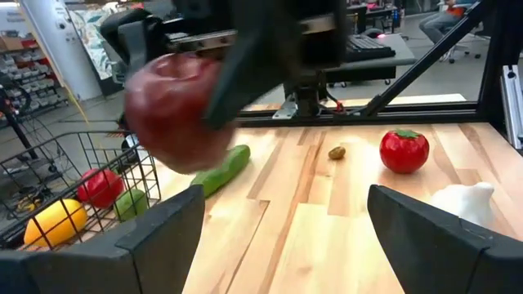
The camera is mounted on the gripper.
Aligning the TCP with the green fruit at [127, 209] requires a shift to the left.
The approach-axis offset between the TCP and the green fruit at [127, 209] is 24.7cm.
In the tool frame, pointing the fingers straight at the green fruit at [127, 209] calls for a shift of 21.7cm to the left and 16.6cm down.
